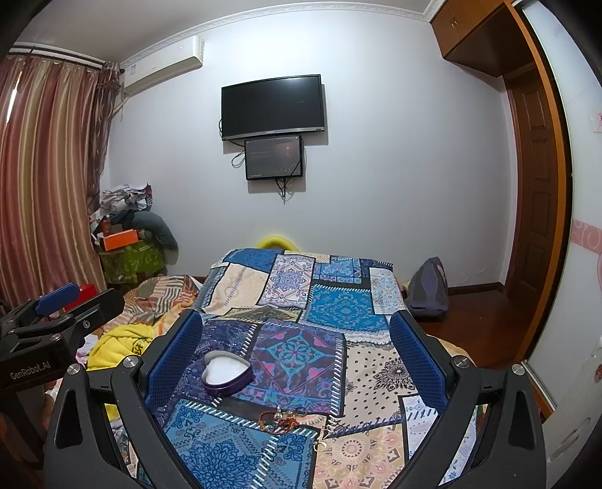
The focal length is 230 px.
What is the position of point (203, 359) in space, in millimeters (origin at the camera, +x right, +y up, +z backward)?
(-177, -217, -394)

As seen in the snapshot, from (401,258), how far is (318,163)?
0.939 meters

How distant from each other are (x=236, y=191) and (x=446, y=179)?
159.3cm

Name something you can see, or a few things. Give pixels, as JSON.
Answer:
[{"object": "small ring", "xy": [320, 445]}]

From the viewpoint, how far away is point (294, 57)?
4.273ft

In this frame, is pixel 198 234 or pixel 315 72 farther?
pixel 198 234

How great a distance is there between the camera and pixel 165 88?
145.5cm

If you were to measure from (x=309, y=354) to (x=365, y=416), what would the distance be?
7.30 inches

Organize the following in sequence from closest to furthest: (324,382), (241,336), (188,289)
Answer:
(324,382), (241,336), (188,289)

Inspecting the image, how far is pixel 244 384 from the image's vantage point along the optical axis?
0.371 m

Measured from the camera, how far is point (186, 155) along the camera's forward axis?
1.609 m

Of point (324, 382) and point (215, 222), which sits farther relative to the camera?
point (215, 222)

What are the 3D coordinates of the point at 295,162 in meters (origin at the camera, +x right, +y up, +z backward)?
(0.013, 0.574, -1.469)

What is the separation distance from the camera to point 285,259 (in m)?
1.006

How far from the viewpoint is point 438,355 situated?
7.5 cm

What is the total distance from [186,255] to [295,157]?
3.972 feet

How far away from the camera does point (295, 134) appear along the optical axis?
1438mm

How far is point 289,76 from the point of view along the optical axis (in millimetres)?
1299
